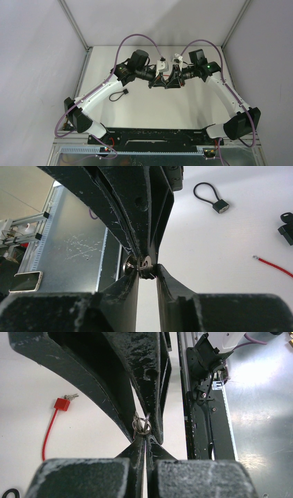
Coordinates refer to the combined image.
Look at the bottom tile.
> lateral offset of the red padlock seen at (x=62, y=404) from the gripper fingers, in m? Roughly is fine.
left: 0.24 meters
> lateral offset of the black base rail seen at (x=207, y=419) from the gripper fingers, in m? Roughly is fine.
right: 0.19 meters
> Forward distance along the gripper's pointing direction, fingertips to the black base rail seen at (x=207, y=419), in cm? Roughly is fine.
20 centimeters
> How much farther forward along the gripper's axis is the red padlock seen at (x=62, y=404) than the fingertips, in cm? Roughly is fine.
21 centimeters
